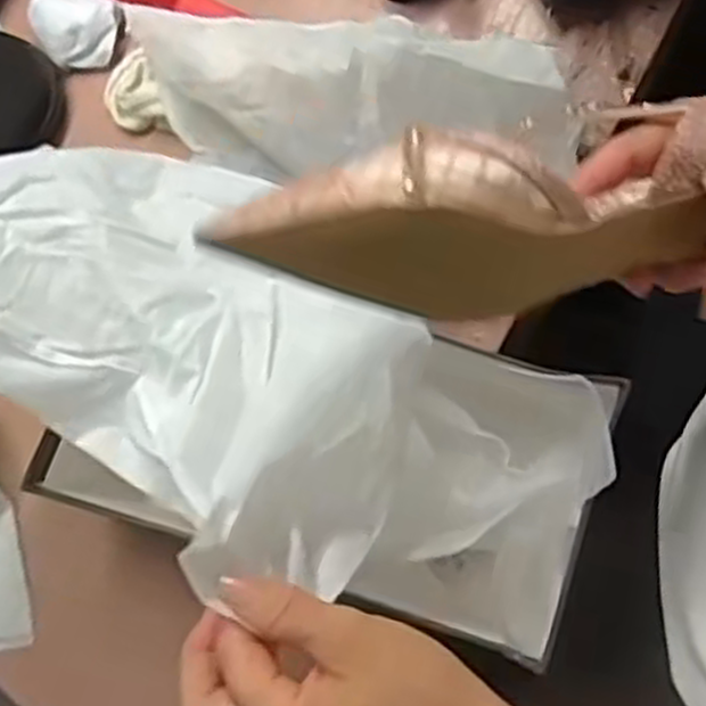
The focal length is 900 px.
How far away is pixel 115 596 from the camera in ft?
2.079

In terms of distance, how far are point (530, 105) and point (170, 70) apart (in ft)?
0.745

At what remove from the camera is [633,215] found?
33.6 centimetres

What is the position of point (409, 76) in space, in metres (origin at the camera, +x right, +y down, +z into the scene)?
(0.033, -0.157, 0.497)

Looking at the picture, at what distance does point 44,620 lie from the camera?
0.619m

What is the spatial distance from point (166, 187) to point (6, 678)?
310 millimetres

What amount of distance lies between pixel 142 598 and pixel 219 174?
0.288 metres

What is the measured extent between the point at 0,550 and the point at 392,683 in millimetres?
331

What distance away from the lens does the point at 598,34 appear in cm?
58.0

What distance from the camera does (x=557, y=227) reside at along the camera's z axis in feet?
1.089

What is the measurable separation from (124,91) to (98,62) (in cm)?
3.8

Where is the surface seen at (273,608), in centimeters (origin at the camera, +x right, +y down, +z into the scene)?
(-2.8, 10.2, 39.2)

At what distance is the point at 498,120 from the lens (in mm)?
506

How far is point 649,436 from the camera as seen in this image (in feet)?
1.732

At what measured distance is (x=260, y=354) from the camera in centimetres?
45.0

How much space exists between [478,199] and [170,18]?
13.67 inches

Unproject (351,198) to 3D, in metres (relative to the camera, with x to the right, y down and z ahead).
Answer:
(0.001, -0.056, 0.325)

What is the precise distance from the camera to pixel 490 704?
387 millimetres
